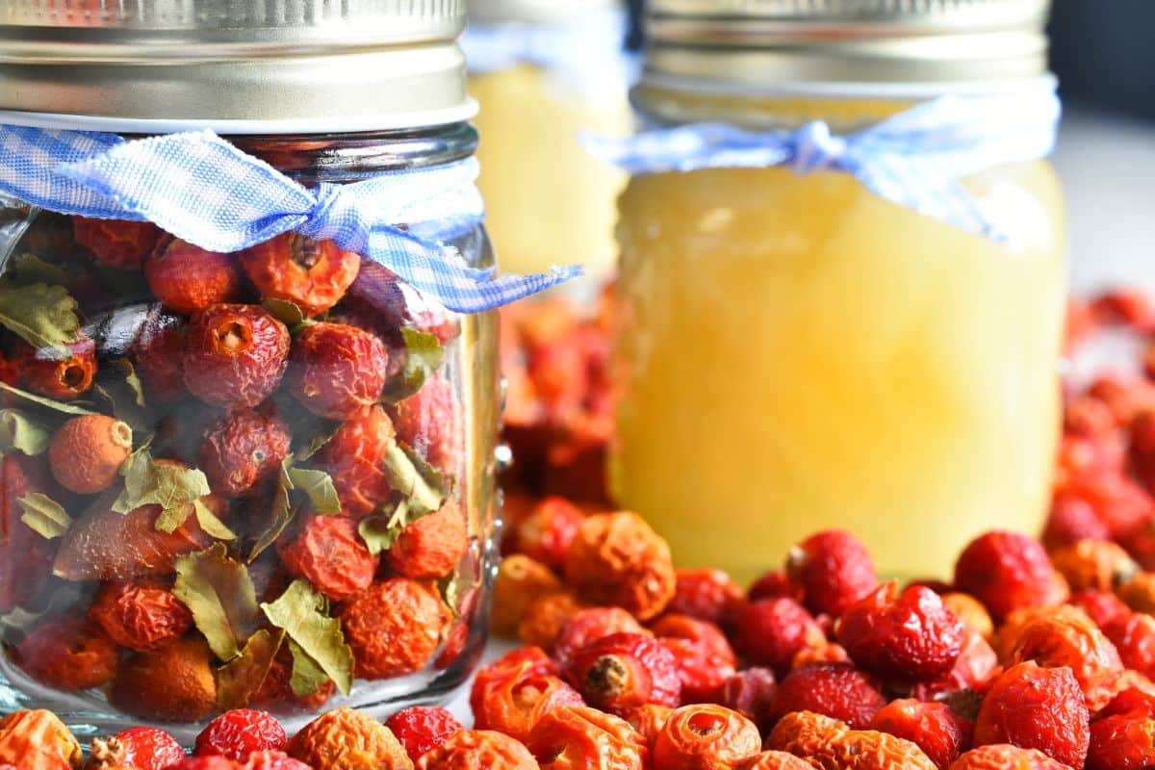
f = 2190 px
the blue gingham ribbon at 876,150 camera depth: 33.9 cm
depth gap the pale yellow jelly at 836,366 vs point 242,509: 7.0 cm
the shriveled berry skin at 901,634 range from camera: 29.6 cm
